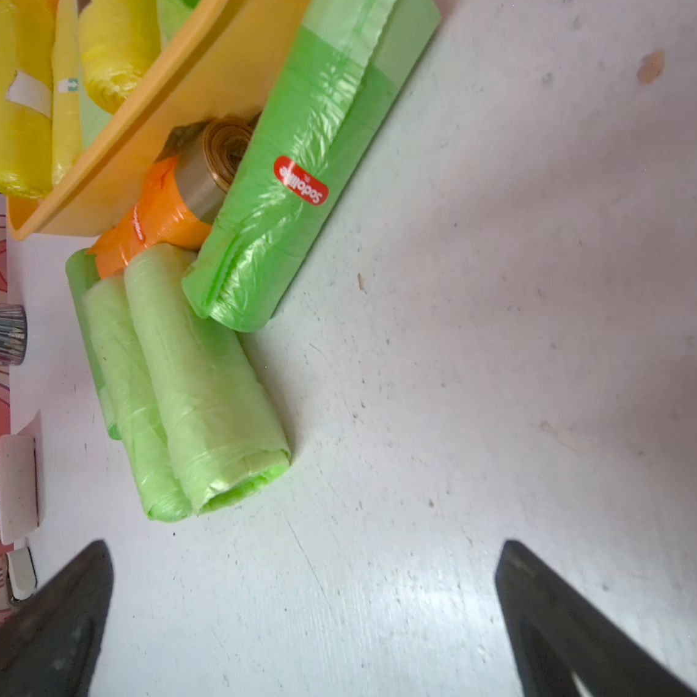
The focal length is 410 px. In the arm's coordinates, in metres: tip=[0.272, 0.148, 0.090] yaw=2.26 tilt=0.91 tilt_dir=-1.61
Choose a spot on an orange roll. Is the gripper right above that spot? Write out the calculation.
Orange roll: pixel (149, 218)
Spot straight below the gripper: (457, 491)
Gap right in the image ~ -0.165 m
Gap up in the image ~ 0.125 m
Image right, in the arm's axes = (cos(yaw), sin(yaw)) = (cos(2.26), sin(2.26)) = (-0.636, 0.772)
Image up, in the arm's axes = (-sin(yaw), cos(yaw)) = (-0.772, -0.636)
Move = gap right * image right + gap up * image up = -0.165 * (-0.636, 0.772) + 0.125 * (-0.772, -0.636) = (0.008, -0.207) m
Target = tip + move = (0.272, 0.148) + (0.008, -0.207) = (0.280, -0.059) m
Length of the move = sqrt(0.008**2 + (-0.207)**2) = 0.207 m
Lined up (within 0.02 m)? 0.207 >= 0.02, so no
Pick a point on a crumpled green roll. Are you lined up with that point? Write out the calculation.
Crumpled green roll: pixel (295, 173)
Spot straight below the gripper: (457, 491)
Gap right in the image ~ -0.047 m
Gap up in the image ~ 0.116 m
Image right, in the arm's axes = (cos(yaw), sin(yaw)) = (cos(2.26), sin(2.26)) = (-0.636, 0.772)
Image up, in the arm's axes = (-sin(yaw), cos(yaw)) = (-0.772, -0.636)
Move = gap right * image right + gap up * image up = -0.047 * (-0.636, 0.772) + 0.116 * (-0.772, -0.636) = (-0.060, -0.110) m
Target = tip + move = (0.272, 0.148) + (-0.060, -0.110) = (0.212, 0.038) m
Length of the move = sqrt((-0.060)**2 + (-0.110)**2) = 0.125 m
Lined up (within 0.02 m)? 0.125 >= 0.02, so no
